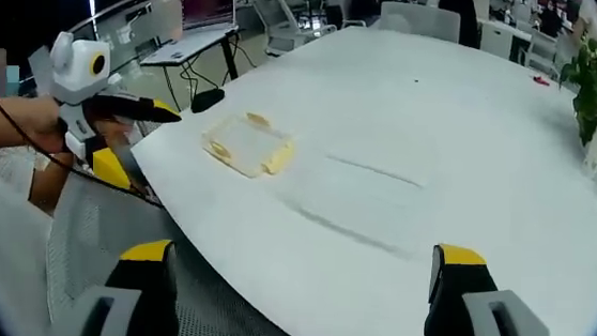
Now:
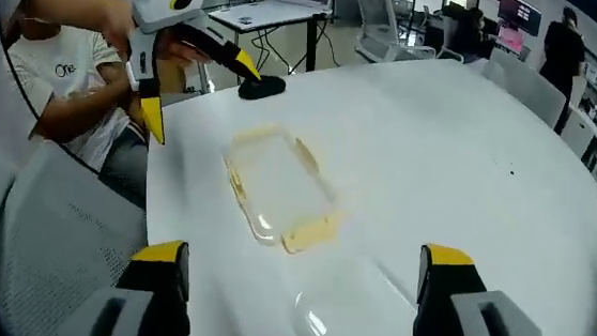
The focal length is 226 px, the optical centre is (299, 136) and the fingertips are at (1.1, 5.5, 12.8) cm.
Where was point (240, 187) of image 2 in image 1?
[224, 152]
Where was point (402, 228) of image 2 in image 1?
[345, 136]
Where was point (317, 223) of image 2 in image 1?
[282, 149]
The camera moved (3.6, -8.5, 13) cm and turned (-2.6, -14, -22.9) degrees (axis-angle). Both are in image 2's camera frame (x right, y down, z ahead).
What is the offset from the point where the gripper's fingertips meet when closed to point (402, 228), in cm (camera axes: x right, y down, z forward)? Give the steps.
Match in image 1: (345, 136)
Lens distortion: too large to triangulate
Depth by eye: about 23.6 cm
Right of the camera: about 12.4 cm
Down from the camera: about 11.1 cm
From the fingertips = (right, down, depth) - fingertips = (12.4, 11.1, 23.6) - (1.1, 5.5, 12.8) = (11.3, 5.6, 10.8) cm
Between the fingers? no
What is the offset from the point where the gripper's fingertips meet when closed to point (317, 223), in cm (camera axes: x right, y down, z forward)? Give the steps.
Match in image 1: (282, 149)
Lens distortion: small
Corrected for the turn = (282, 149) rotated by (2.6, 14, 22.9) degrees = (334, 142)
Shift in y = 142 - 223 = -81 px
Pixels from centre = 142 - 136 = 6 px
Depth = (focal length * move down - pixels from centre * move ahead) / shift = (226 * (-8.5) - 6 * 13) / (-81) = (-1921 - 78) / (-81) = -1999 / (-81) = 24.7 cm
Right of the camera: about 2.1 cm
Down from the camera: about 10.0 cm
From the fingertips = (right, down, depth) - fingertips = (2.1, 10.0, 24.7) - (1.1, 5.5, 12.8) = (1.0, 4.5, 11.9) cm
Between the fingers? no
